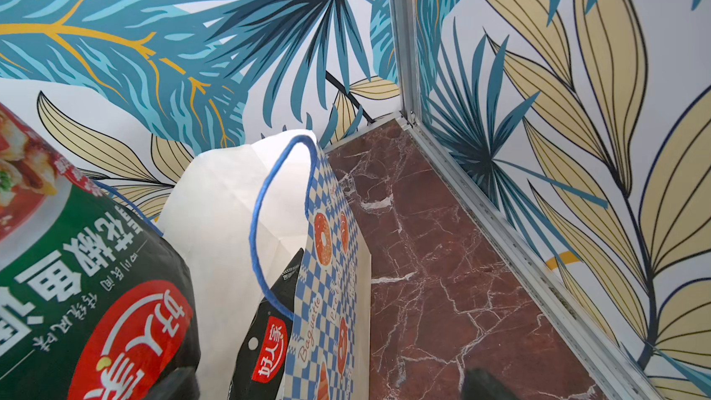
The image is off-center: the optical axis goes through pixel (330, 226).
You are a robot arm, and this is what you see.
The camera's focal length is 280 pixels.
[request] Determine the vector, in millimetres, from the camera's origin to the red label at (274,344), with components along x forward, y left, z up.
[reply] (233, 44, -94)
